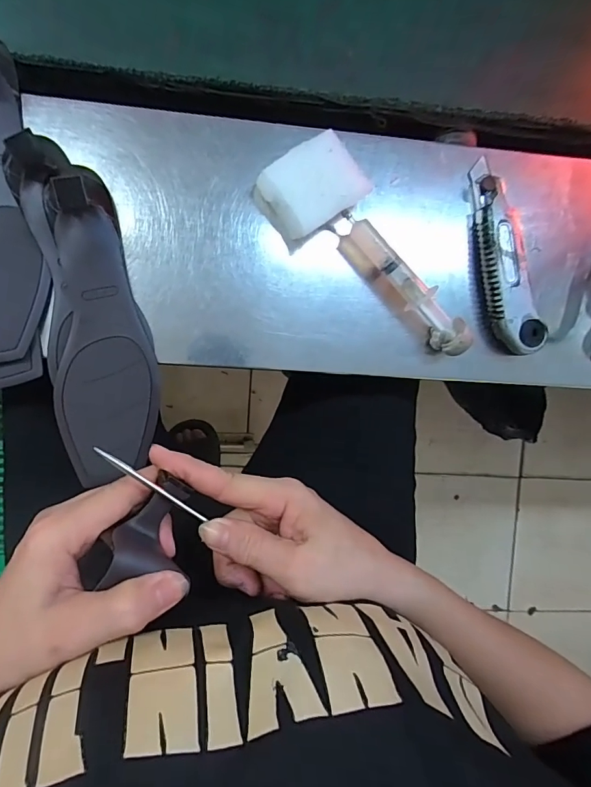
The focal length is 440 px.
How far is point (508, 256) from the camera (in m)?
0.355
